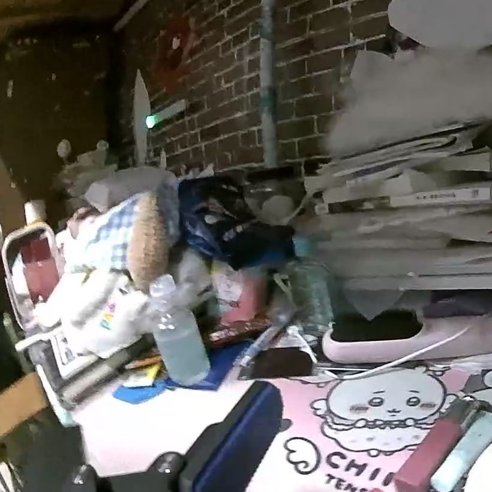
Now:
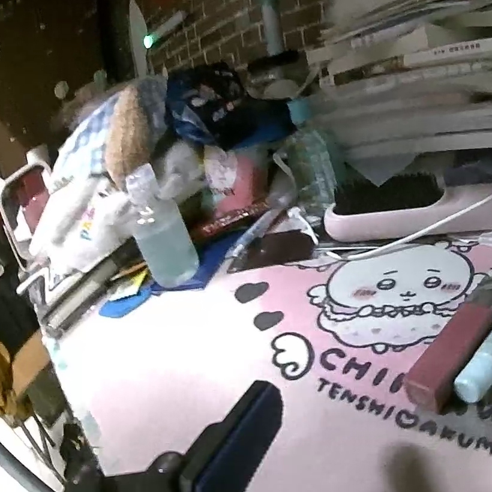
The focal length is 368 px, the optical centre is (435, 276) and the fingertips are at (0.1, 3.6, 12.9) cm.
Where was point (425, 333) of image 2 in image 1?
[409, 442]
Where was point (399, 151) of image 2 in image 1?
[387, 287]
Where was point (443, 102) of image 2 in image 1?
[424, 245]
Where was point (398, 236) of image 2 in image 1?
[385, 361]
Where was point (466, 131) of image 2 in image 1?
[442, 275]
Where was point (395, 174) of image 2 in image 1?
[383, 310]
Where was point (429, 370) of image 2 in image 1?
[413, 469]
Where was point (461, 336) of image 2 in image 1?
[437, 444]
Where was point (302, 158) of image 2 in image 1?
[302, 284]
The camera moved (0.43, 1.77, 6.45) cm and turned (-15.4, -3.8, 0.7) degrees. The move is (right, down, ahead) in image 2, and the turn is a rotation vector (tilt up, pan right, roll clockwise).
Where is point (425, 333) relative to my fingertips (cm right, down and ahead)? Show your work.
Match in image 1: (409, 442)
Lens distortion: too large to triangulate
Depth ≈ 20.4 cm
Right of the camera = (x − centre x) × depth / focal length = (425 − 435) × 20.4 / 368 = -0.6 cm
Down from the camera = (y − centre y) × depth / focal length = (333 − 276) × 20.4 / 368 = 3.2 cm
From the fingertips = (right, down, depth) − fingertips = (-0.6, 3.2, 20.4) − (0.1, 3.6, 12.9) = (-0.7, -0.4, 7.5) cm
Would the fingertips close on that exact spot? no
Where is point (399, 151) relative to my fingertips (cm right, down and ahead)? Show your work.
Match in image 1: (387, 287)
Lens distortion: too large to triangulate
Depth ≈ 28.8 cm
Right of the camera ≈ -2.9 cm
Down from the camera ≈ -10.2 cm
From the fingertips = (right, down, depth) − fingertips = (-2.9, -10.2, 28.8) − (0.1, 3.6, 12.9) = (-3.0, -13.8, 15.9) cm
Would the fingertips close on that exact spot? no
